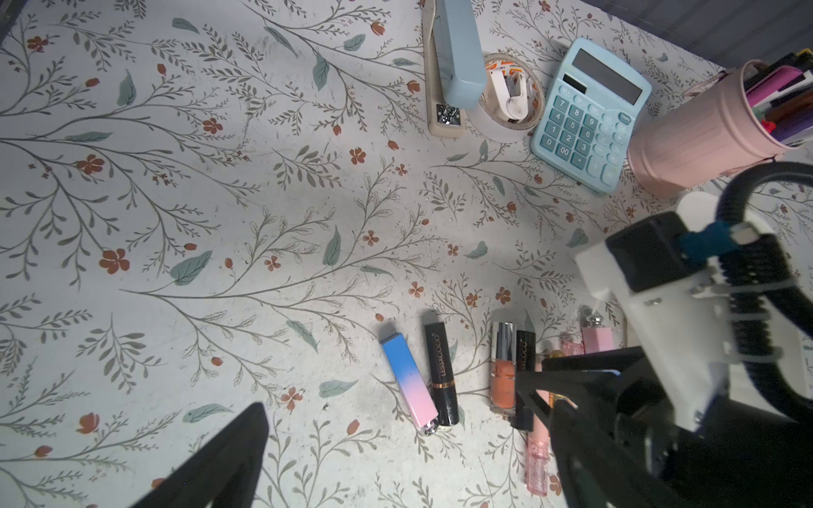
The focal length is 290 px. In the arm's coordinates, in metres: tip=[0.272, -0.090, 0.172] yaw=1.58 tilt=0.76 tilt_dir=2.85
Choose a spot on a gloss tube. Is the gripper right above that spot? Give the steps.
Gloss tube: pixel (396, 350)
Where the gripper would land: (356, 365)
Offset right in the picture ~ 0.030 m
Offset up in the picture ~ 0.012 m
Picture right, in the arm's axes = (cos(yaw), sin(yaw)) = (cos(1.58), sin(1.58)) = (-0.009, 1.000)
Picture up, in the arm's axes = (-sin(yaw), cos(yaw)) = (-1.000, -0.009)
Move = offset right * picture right + offset up * picture up = 0.030 * (-0.009, 1.000) + 0.012 * (-1.000, -0.009) = (-0.012, 0.030) m
Target = tip + move = (0.272, -0.090) + (-0.012, 0.030) = (0.260, -0.060) m
Distance to move = sqrt((-0.012)**2 + 0.030**2) = 0.032 m
Lined up (within 0.02 m)? 0.032 >= 0.02, so no
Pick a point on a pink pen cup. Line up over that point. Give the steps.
Pink pen cup: pixel (709, 140)
Where the gripper would land: (356, 365)
Offset right in the picture ~ 0.351 m
Offset up in the picture ~ 0.207 m
Picture right, in the arm's axes = (cos(yaw), sin(yaw)) = (cos(1.58), sin(1.58)) = (-0.009, 1.000)
Picture up, in the arm's axes = (-sin(yaw), cos(yaw)) = (-1.000, -0.009)
Move = offset right * picture right + offset up * picture up = 0.351 * (-0.009, 1.000) + 0.207 * (-1.000, -0.009) = (-0.210, 0.349) m
Target = tip + move = (0.272, -0.090) + (-0.210, 0.349) = (0.062, 0.259) m
Distance to move = sqrt((-0.210)**2 + 0.349**2) = 0.407 m
Lined up to begin with (within 0.02 m)? 0.407 >= 0.02, so no
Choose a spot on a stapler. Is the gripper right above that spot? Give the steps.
Stapler: pixel (453, 51)
Where the gripper would land: (356, 365)
Offset right in the picture ~ 0.069 m
Offset up in the picture ~ 0.255 m
Picture right, in the arm's axes = (cos(yaw), sin(yaw)) = (cos(1.58), sin(1.58)) = (-0.009, 1.000)
Picture up, in the arm's axes = (-sin(yaw), cos(yaw)) = (-1.000, -0.009)
Move = offset right * picture right + offset up * picture up = 0.069 * (-0.009, 1.000) + 0.255 * (-1.000, -0.009) = (-0.256, 0.067) m
Target = tip + move = (0.272, -0.090) + (-0.256, 0.067) = (0.016, -0.023) m
Distance to move = sqrt((-0.256)**2 + 0.067**2) = 0.265 m
Lined up (within 0.02 m)? 0.265 >= 0.02, so no
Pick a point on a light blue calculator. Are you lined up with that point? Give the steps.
Light blue calculator: pixel (599, 92)
Where the gripper would land: (356, 365)
Offset right in the picture ~ 0.280 m
Offset up in the picture ~ 0.290 m
Picture right, in the arm's axes = (cos(yaw), sin(yaw)) = (cos(1.58), sin(1.58)) = (-0.009, 1.000)
Picture up, in the arm's axes = (-sin(yaw), cos(yaw)) = (-1.000, -0.009)
Move = offset right * picture right + offset up * picture up = 0.280 * (-0.009, 1.000) + 0.290 * (-1.000, -0.009) = (-0.293, 0.277) m
Target = tip + move = (0.272, -0.090) + (-0.293, 0.277) = (-0.021, 0.187) m
Distance to move = sqrt((-0.293)**2 + 0.277**2) = 0.403 m
Lined up (within 0.02 m)? 0.403 >= 0.02, so no
